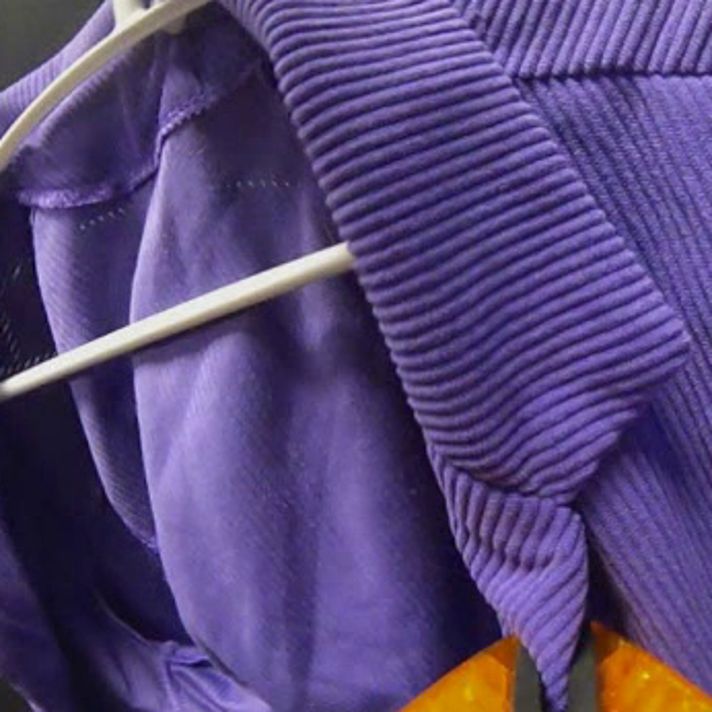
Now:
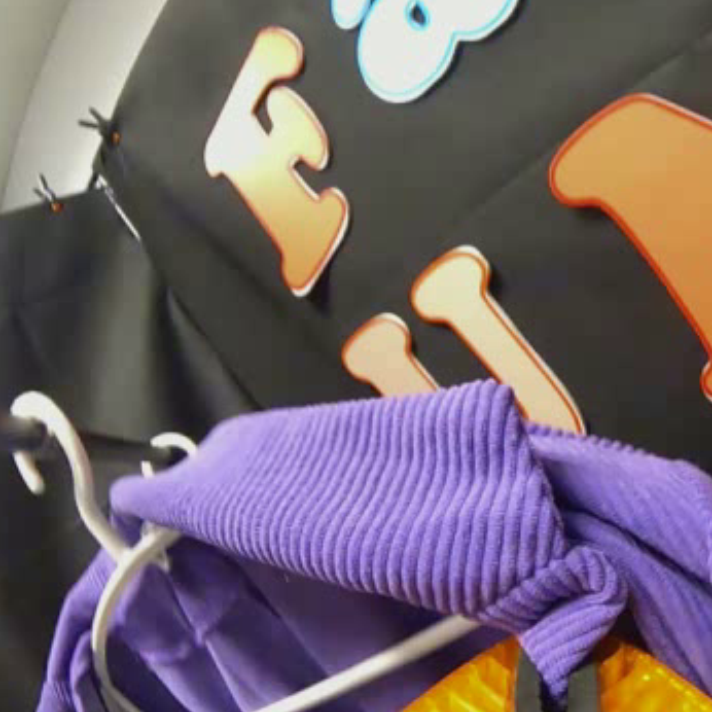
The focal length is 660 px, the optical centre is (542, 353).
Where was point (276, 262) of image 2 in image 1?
hidden
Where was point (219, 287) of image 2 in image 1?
hidden
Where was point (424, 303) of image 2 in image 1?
hidden
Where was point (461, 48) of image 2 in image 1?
out of view
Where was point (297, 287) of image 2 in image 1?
hidden
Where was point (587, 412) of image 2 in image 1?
hidden
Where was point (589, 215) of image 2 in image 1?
hidden
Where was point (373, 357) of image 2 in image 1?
hidden
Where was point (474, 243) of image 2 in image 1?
hidden
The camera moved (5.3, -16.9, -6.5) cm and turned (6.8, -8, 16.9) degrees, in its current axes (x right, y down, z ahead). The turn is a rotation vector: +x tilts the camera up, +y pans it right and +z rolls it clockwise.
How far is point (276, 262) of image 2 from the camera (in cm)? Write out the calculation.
Match in image 1: hidden, so can't triangulate
Depth ≈ 88.5 cm
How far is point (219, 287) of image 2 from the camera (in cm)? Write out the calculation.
Match in image 1: hidden, so can't triangulate
Depth ≈ 98.1 cm
